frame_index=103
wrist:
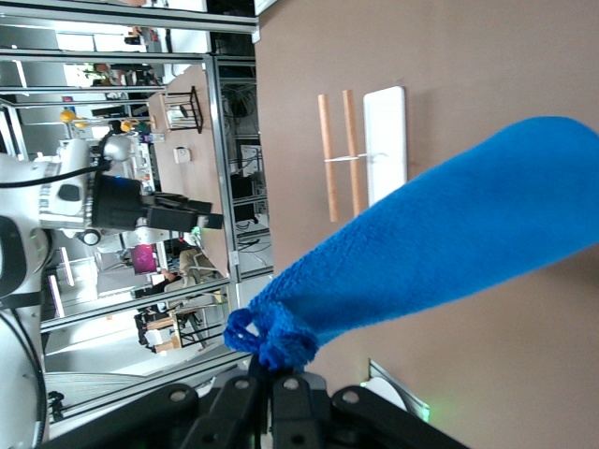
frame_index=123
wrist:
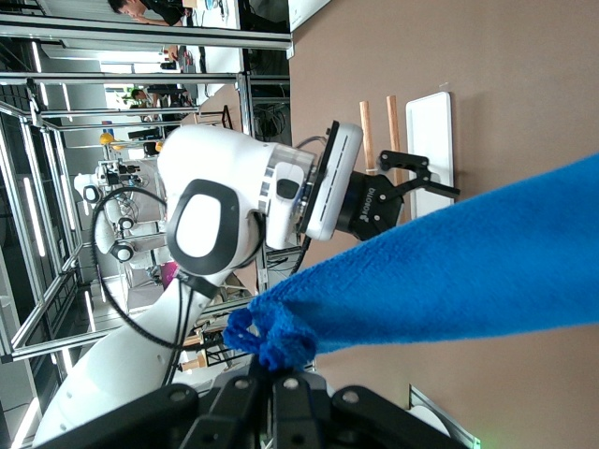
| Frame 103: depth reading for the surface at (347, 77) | 0.80 m |
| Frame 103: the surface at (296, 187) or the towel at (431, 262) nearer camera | The towel at (431, 262) |
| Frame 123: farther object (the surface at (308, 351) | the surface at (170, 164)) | The surface at (170, 164) |
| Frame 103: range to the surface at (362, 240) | 0.17 m |
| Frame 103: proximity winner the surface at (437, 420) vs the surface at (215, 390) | The surface at (215, 390) |
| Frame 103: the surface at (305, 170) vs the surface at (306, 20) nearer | The surface at (306, 20) |
